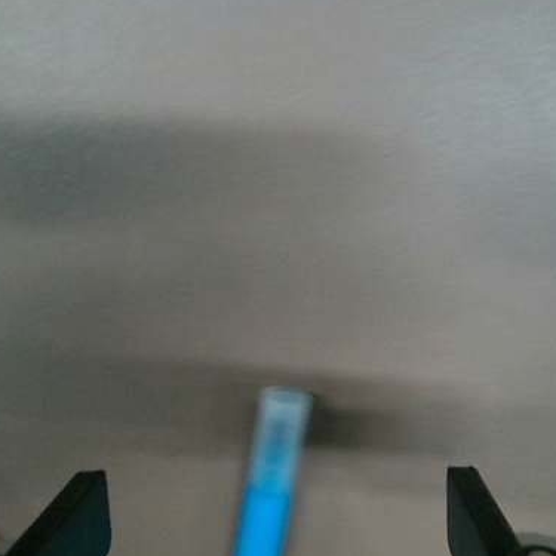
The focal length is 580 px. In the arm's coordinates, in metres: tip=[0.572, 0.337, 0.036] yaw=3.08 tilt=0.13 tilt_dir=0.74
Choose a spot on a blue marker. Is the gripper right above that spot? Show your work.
Blue marker: at (285, 408)
Where the gripper would land: (292, 421)
Error right in the image ~ -0.002 m
Error up in the image ~ 0.005 m
Image right, in the arm's axes = (cos(yaw), sin(yaw)) = (cos(3.08), sin(3.08)) = (-0.998, 0.062)
Image up, in the arm's axes = (-sin(yaw), cos(yaw)) = (-0.062, -0.998)
Move = error right * image right + error up * image up = -0.002 * (-0.998, 0.062) + 0.005 * (-0.062, -0.998) = (0.002, -0.005) m
Goal = tip + move = (0.572, 0.337) + (0.002, -0.005) = (0.574, 0.332) m
Length of the move = sqrt(0.002**2 + (-0.005)**2) = 0.005 m
Lined up (within 0.02 m)? 0.005 < 0.02, so yes
